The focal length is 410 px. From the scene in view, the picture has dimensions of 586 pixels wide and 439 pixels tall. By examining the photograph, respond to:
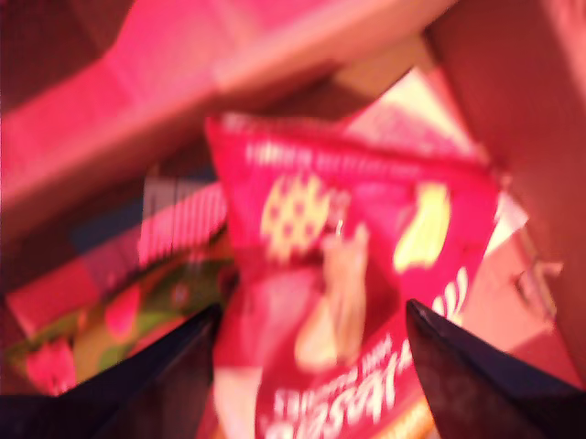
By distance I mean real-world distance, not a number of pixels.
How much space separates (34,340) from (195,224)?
0.219 ft

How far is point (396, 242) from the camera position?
0.121 metres

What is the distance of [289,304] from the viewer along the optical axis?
105 millimetres

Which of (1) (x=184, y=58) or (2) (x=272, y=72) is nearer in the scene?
(2) (x=272, y=72)

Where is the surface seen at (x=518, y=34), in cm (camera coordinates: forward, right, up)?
(12.0, 6.3, 5.5)

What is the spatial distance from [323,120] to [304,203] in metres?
0.072

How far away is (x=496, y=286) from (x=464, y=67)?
3.59 inches

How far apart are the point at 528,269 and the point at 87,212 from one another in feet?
0.598

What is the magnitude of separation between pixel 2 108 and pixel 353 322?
14.9 centimetres

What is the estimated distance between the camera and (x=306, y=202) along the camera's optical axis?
0.103m

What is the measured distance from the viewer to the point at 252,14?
159 mm

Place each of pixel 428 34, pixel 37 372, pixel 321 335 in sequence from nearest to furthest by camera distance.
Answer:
pixel 321 335, pixel 37 372, pixel 428 34

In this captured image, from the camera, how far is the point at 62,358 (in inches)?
5.26

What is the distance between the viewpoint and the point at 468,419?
93 mm

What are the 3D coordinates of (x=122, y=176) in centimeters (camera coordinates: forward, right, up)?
(14.8, -6.3, 1.7)

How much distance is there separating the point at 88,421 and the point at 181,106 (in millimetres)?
67

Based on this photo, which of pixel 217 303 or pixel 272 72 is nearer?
pixel 272 72

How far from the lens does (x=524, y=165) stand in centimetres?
15.0

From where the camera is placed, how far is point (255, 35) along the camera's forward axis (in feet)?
0.526

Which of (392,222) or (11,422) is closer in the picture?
(11,422)

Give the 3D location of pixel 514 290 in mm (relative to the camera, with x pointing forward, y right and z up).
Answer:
(179, 92, -28)

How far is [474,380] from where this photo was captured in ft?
0.292

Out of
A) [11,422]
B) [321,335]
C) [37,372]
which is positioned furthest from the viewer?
[37,372]
